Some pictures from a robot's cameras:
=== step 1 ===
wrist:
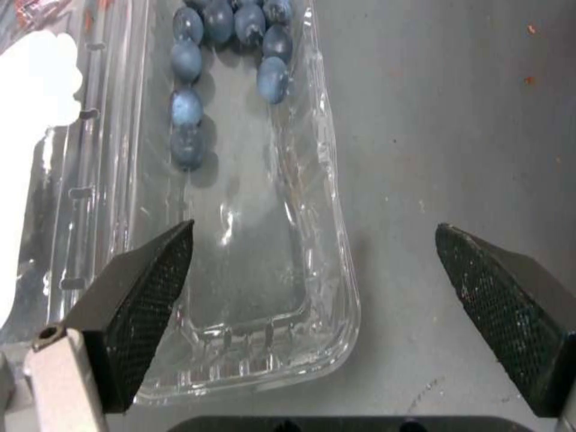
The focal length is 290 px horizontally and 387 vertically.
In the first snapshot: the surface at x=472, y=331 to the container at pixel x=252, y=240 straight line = 13cm.
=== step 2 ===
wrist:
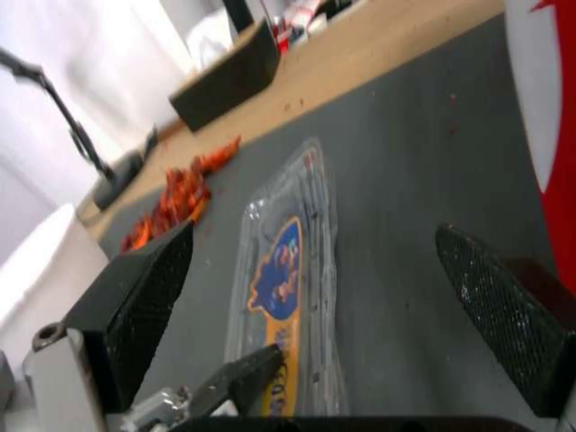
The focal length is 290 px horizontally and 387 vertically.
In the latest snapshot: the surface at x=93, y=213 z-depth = 78cm.
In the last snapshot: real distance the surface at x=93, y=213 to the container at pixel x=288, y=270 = 74cm.
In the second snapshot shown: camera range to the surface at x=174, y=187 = 50cm.
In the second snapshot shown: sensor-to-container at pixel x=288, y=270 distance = 28cm.
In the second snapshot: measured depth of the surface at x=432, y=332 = 19cm.
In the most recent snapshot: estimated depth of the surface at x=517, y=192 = 21cm.
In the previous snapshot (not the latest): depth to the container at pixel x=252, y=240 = 16cm.
